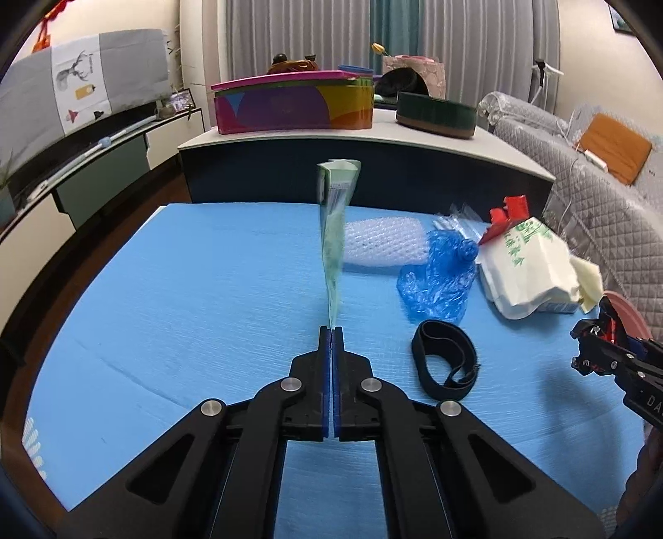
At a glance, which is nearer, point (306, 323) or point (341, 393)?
point (341, 393)

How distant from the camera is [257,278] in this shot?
0.813 ft

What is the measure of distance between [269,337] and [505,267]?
229 mm

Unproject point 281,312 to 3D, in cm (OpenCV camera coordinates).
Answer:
(-4.3, 3.7, 21.7)

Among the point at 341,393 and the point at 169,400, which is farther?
the point at 169,400

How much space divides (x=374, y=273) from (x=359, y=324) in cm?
6.5

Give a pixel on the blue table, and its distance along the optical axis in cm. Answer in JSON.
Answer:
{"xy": [186, 290], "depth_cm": 23.2}

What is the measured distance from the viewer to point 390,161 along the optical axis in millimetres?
300

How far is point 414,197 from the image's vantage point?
0.326 m

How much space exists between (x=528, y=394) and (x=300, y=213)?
0.333 m

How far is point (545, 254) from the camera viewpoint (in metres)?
0.177

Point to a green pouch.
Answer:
(335, 231)

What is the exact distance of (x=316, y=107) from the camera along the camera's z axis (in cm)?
29.5

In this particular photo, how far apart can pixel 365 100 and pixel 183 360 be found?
0.368 metres

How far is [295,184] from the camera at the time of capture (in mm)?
342

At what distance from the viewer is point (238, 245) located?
11.27 inches

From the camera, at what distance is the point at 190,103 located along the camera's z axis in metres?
1.245

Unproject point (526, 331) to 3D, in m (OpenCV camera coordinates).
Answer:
(0.190, 0.060, 0.191)

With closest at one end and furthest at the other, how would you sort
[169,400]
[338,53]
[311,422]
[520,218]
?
[311,422]
[169,400]
[520,218]
[338,53]
